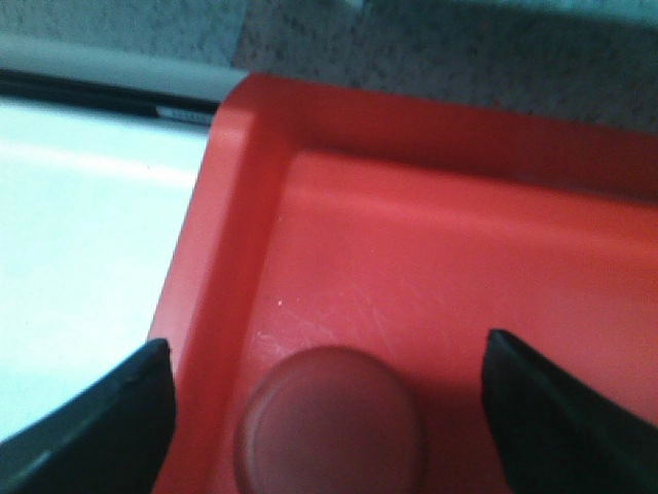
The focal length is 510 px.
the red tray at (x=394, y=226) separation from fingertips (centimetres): 9
